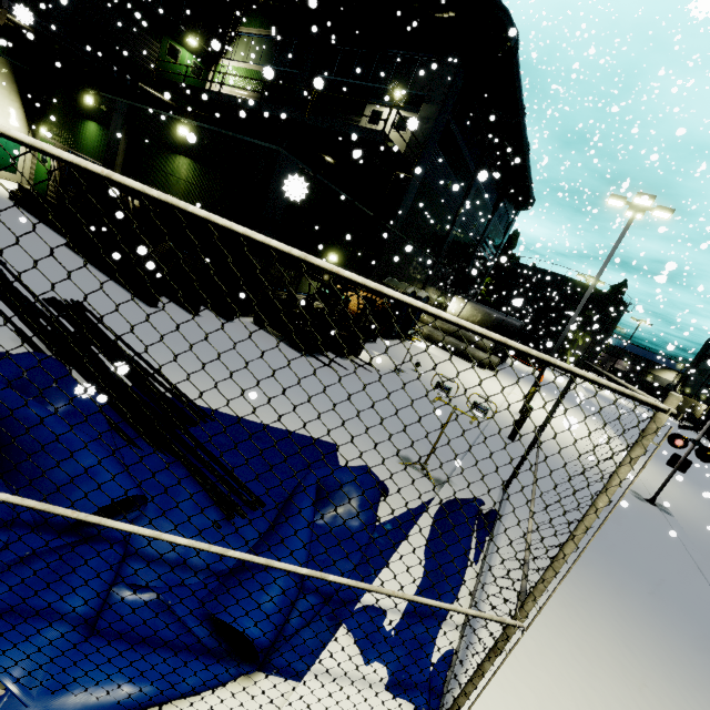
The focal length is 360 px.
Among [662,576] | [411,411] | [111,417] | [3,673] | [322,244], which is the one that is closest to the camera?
[3,673]

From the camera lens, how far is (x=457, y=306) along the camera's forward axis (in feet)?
93.7

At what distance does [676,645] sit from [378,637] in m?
4.74

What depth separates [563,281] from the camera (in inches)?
1982

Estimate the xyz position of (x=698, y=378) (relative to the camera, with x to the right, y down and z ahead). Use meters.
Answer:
(63.11, 4.38, 65.25)

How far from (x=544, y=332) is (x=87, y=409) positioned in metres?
56.7

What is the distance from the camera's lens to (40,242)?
10562mm

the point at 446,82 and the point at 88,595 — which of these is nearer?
the point at 88,595

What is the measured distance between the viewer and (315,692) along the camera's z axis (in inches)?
106

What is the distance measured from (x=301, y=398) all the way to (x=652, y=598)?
7017 mm

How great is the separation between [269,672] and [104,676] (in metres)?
1.17

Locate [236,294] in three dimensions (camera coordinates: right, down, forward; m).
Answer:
(-3.72, -1.90, 11.18)

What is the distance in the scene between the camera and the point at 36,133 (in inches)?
683

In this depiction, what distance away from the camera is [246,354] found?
350 inches

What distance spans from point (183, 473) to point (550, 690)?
14.6 ft

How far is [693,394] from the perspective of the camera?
63062 millimetres

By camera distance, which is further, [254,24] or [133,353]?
[254,24]

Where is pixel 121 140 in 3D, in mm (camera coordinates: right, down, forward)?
(-8963, -8239, 13625)

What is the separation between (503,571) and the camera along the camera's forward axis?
4.88 metres

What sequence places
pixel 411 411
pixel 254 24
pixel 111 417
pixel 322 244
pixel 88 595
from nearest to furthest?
1. pixel 88 595
2. pixel 111 417
3. pixel 411 411
4. pixel 322 244
5. pixel 254 24

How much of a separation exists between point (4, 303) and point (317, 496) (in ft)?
22.1

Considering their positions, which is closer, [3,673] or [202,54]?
[3,673]

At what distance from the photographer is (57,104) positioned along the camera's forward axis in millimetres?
16266
